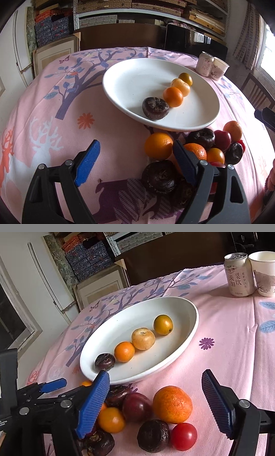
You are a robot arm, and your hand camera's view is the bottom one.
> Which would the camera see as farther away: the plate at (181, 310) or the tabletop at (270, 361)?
The plate
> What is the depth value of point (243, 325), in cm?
Around 22.3 centimetres
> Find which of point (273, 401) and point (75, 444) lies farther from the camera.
Point (273, 401)
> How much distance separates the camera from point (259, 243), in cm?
Around 61.3 centimetres
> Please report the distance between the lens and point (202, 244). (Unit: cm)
Around 85.7 centimetres
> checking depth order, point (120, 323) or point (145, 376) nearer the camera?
Point (145, 376)
